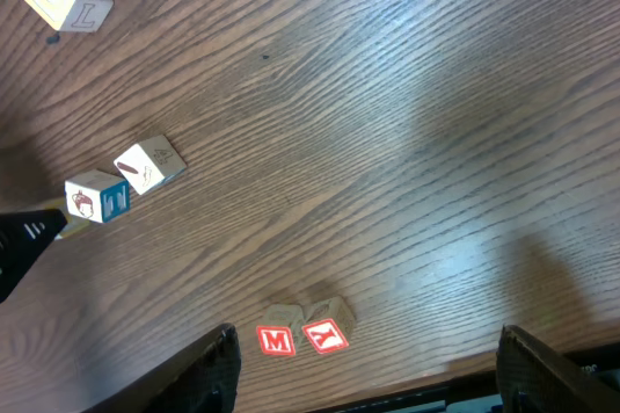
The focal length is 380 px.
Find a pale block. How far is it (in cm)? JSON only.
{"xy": [329, 323], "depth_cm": 29.9}
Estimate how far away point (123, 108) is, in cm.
28.9
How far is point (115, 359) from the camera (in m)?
0.417
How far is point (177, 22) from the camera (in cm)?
25.5
